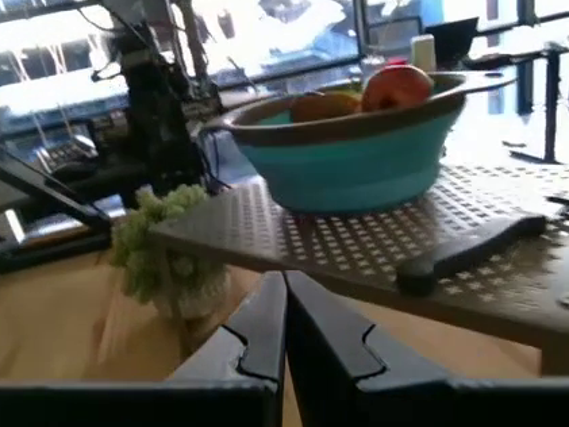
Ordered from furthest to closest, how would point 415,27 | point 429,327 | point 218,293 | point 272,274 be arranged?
point 415,27 > point 218,293 > point 429,327 > point 272,274

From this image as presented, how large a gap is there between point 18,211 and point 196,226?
716 millimetres

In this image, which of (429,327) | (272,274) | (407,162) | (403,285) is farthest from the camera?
(429,327)

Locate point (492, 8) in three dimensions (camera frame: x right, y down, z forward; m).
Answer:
(1.753, -1.736, 3.831)

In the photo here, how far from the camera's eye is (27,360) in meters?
0.452

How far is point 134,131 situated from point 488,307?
1.622 feet

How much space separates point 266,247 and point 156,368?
0.197 m

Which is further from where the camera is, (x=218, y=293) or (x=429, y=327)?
(x=218, y=293)

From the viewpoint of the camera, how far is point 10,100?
318.5 centimetres

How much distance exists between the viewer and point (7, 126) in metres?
3.225

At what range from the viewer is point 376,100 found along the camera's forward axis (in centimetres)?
28.3

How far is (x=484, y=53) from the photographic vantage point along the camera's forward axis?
270.3 centimetres

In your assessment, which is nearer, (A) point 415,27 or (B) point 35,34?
(B) point 35,34

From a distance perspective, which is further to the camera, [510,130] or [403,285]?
[510,130]

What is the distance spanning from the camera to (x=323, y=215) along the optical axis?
33.4 centimetres

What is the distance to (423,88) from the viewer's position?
0.285 meters

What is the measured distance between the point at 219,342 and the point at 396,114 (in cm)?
22.7

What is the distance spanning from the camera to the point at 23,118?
323.2cm

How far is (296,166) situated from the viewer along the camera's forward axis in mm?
300

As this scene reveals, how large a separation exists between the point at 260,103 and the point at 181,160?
12.94 inches

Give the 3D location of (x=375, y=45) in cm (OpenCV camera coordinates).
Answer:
(74.9, -140.9, 372.3)

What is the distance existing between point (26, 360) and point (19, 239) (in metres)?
0.401

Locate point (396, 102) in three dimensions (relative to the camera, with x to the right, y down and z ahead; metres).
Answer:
(0.069, -0.070, 0.280)
